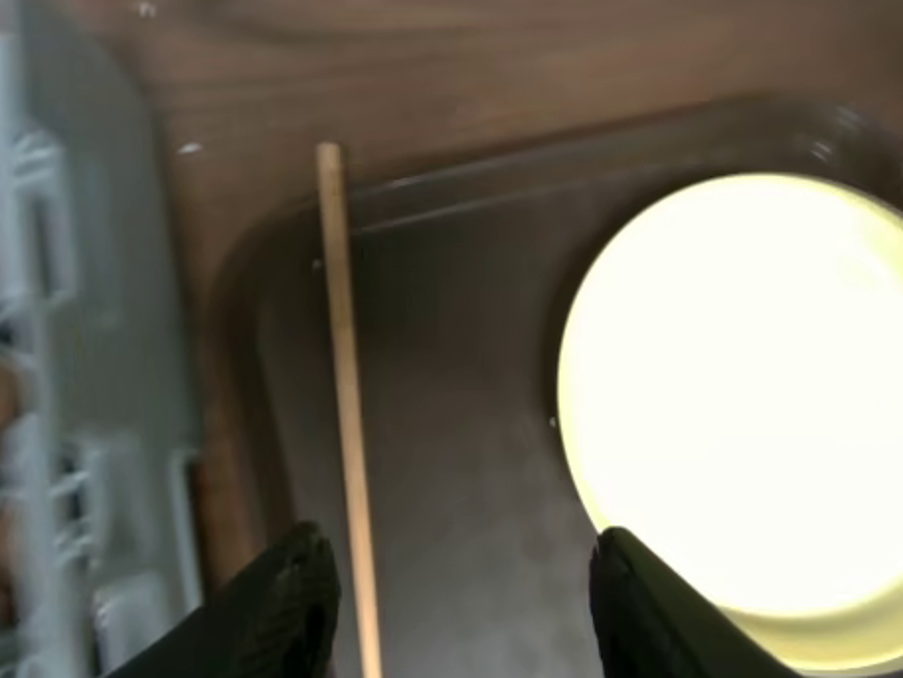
(1) To get the tool pointing straight at the thin wooden chopstick, which way do I go and by how much, in cm?
Solution: 6 to the left / 2 up
(2) In the approach direction, what's the distance between the fingertips and the thin wooden chopstick, in cm? Just the number.
Solution: 20
